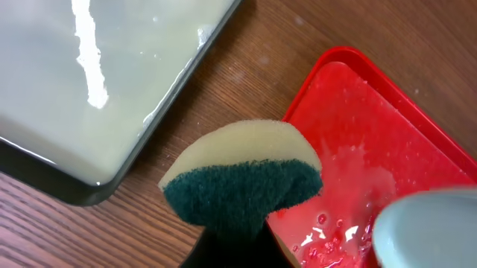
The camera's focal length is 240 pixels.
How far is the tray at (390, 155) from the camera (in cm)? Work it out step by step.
True size ≈ 24.1 cm
Edge pixels: (283, 240), (414, 103)
Apparent size = √((414 − 283)² + (240 − 103)²) = 190 px
Distance from the camera = focal length × true size / apparent size = 240 × 24.1 / 190 = 30.4 cm
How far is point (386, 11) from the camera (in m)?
0.32
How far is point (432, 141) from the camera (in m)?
0.34
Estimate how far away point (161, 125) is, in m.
0.23
